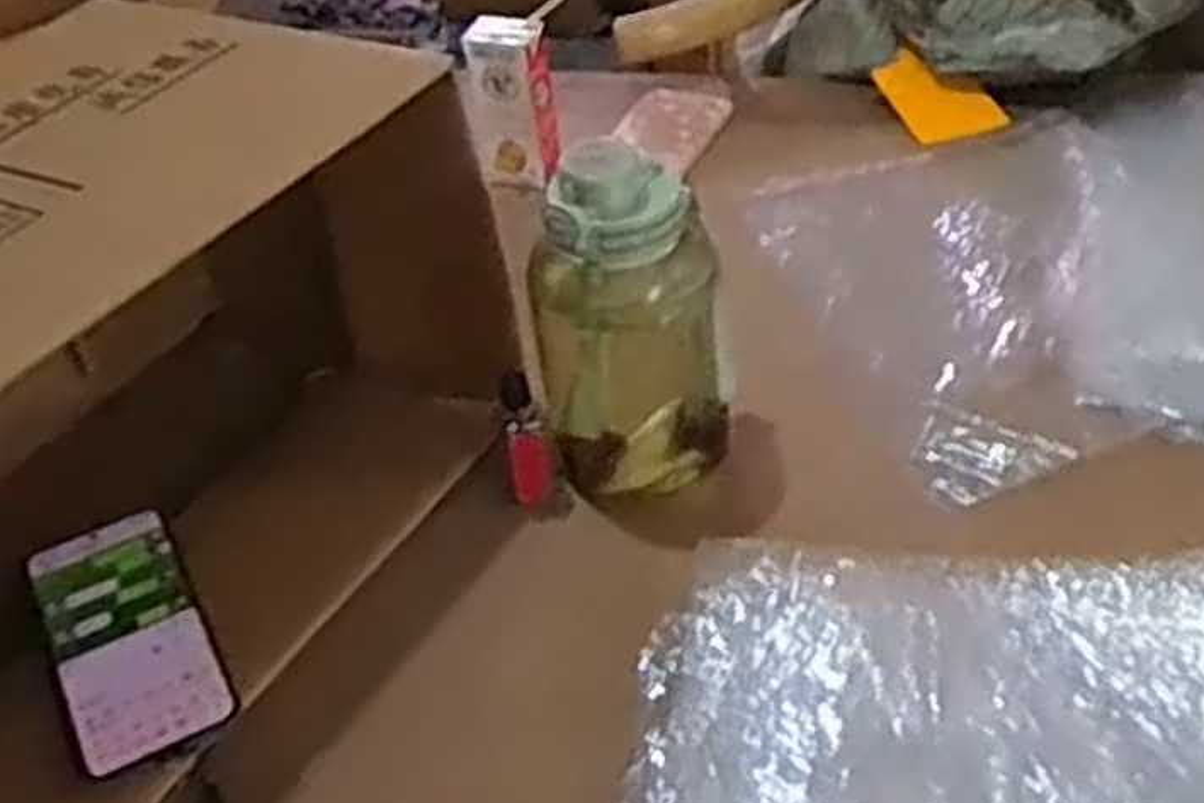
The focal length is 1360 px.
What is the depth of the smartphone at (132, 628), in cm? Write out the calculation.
Opposite edges: (85, 532), (173, 752)
Actual size across the view ≈ 12.7 cm
Size in the image = sqrt((173 - 85)^2 + (752 - 532)^2) = 237 px
Distance = focal length * actual size / size in the image = 1360 * 12.7 / 237 = 72.9 cm
